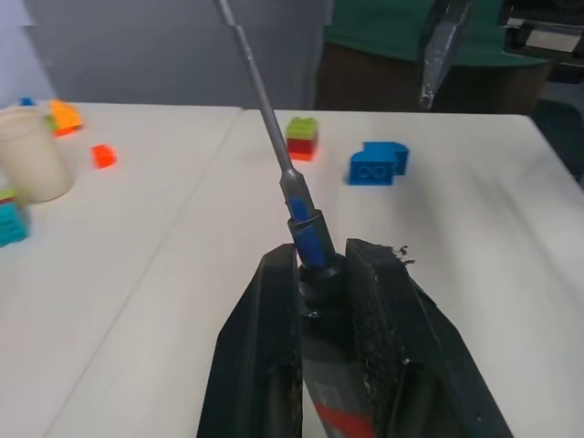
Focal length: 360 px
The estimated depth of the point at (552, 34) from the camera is 12.5 cm.
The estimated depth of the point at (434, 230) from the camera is 31.8 cm.
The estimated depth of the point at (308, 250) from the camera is 8.5 cm.
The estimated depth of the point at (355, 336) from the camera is 8.5 cm.
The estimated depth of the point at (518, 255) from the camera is 28.9 cm.
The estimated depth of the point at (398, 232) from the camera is 31.9 cm.
